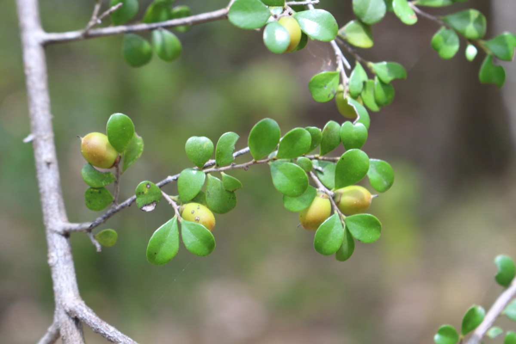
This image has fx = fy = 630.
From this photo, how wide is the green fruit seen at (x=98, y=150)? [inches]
Approx. 0.4 in.

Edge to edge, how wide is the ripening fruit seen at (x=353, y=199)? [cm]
Approx. 1.0 cm.

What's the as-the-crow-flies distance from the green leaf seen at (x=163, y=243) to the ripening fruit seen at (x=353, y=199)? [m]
Approx. 0.063 m.

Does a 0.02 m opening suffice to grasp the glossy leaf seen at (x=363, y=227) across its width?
Yep.

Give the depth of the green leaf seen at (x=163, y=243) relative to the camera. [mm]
Approx. 199 mm.

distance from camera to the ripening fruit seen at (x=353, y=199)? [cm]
Approx. 20.8 cm.

